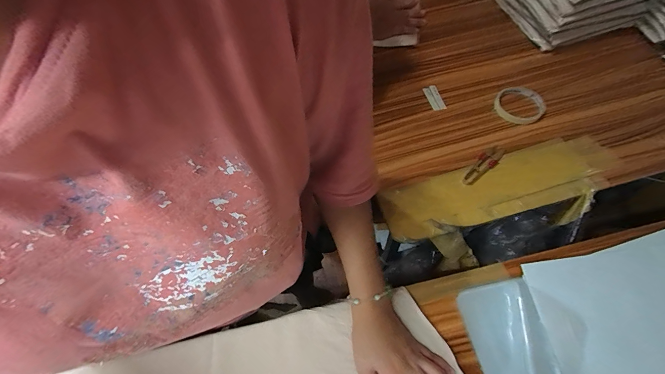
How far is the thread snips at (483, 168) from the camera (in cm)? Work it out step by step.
Edge pixels: (462, 183), (501, 148)
Actual size ≈ 8.8 cm
Size in the image = sqrt((501 - 462)^2 + (183 - 148)^2) = 52 px
Focal length ≈ 300 px
Distance from the camera = focal length * actual size / size in the image = 300 * 8.8 / 52 = 50.8 cm
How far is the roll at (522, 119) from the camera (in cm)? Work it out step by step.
Edge pixels: (493, 106), (546, 106)
Actual size ≈ 10.0 cm
Size in the image = 546 - 493 = 53 px
Distance from the camera = focal length * actual size / size in the image = 300 * 10.0 / 53 = 56.6 cm
